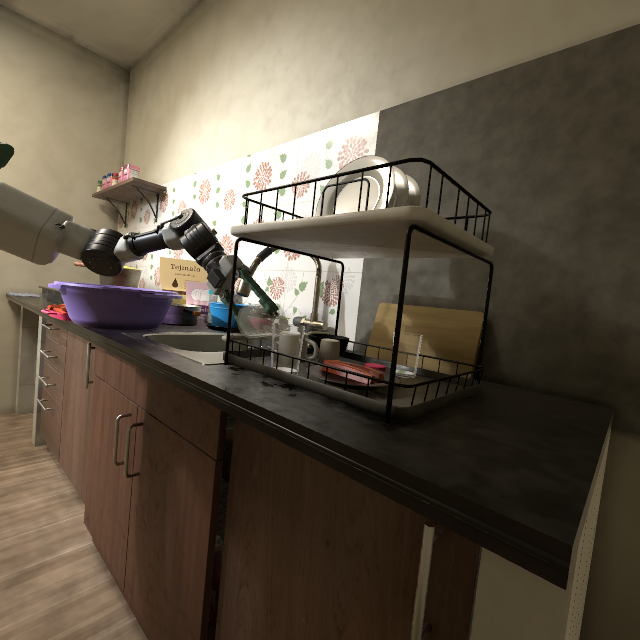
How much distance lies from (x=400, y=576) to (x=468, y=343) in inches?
23.17

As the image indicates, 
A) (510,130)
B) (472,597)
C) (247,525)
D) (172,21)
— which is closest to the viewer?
(472,597)

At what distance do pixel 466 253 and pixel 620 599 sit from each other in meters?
0.794

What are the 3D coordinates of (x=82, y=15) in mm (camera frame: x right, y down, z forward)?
(-1484, -1903, 2191)

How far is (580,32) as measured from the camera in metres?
0.803

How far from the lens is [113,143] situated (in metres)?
2.691

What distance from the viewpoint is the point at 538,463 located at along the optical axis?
41.0 centimetres

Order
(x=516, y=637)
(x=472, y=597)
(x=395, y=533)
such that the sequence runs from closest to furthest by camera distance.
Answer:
(x=516, y=637) → (x=472, y=597) → (x=395, y=533)

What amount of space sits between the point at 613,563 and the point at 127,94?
3.679 m

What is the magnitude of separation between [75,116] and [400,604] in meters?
3.303

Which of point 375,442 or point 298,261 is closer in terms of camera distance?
point 375,442

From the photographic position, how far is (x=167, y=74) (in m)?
2.269

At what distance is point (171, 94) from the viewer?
2221mm

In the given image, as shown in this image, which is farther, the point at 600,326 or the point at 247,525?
the point at 600,326

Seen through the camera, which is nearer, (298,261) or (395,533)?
(395,533)

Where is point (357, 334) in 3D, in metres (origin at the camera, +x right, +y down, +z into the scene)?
(0.127, 0.049, 1.185)

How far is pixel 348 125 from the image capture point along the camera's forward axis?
4.053 ft

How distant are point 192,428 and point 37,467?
159.7 centimetres

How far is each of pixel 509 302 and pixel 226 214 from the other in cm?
136.2

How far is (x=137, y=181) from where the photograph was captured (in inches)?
81.45

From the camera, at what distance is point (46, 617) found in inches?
39.57

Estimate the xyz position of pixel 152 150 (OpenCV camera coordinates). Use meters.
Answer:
(-1.144, -1.158, 2.395)

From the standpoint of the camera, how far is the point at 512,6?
2.954 feet
